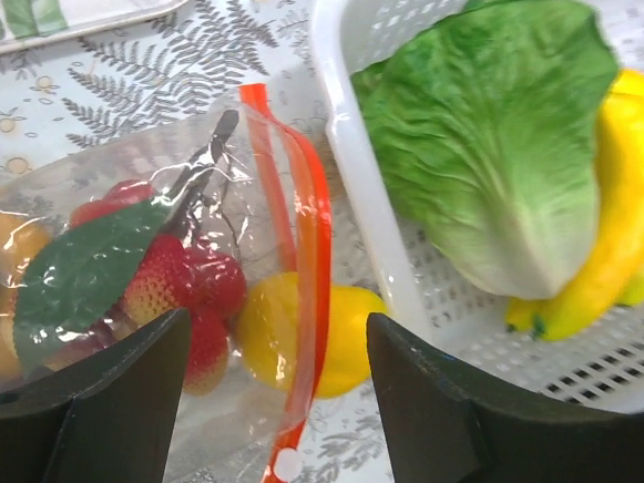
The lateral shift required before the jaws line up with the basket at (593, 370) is 0.190 m to the right.
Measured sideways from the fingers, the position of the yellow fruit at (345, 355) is 0.030 m to the right.
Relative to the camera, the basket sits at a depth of 0.260 m.
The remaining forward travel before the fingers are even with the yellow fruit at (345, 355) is 0.012 m.
